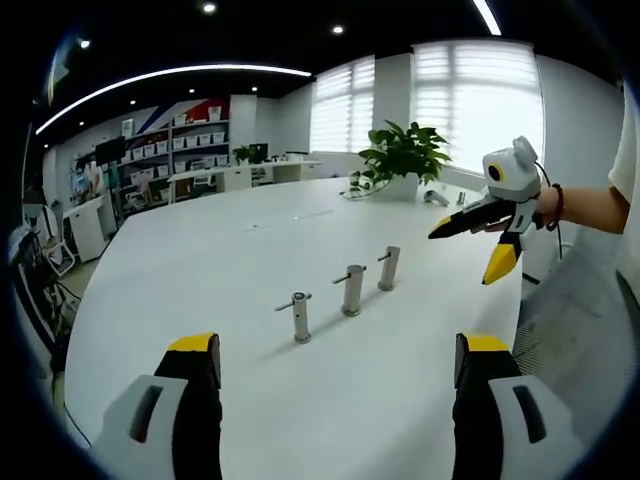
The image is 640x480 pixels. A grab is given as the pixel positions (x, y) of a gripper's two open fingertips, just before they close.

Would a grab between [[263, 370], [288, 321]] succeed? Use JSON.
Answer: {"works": false, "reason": "finger_hits_object"}

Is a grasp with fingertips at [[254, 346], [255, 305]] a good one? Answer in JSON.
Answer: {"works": false, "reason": "misses"}

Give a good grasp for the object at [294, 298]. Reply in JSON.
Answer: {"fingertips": [[290, 343], [308, 301]]}

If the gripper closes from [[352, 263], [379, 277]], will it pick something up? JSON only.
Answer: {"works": false, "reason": "misses"}

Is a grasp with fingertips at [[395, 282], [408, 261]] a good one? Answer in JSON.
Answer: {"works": false, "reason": "slips"}

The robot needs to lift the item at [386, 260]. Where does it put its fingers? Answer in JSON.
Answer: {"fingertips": [[365, 267], [410, 267]]}

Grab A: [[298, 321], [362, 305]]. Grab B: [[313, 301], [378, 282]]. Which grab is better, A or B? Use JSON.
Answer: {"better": "B", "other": "misses"}

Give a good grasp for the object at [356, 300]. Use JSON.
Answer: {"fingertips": [[339, 285], [361, 298]]}

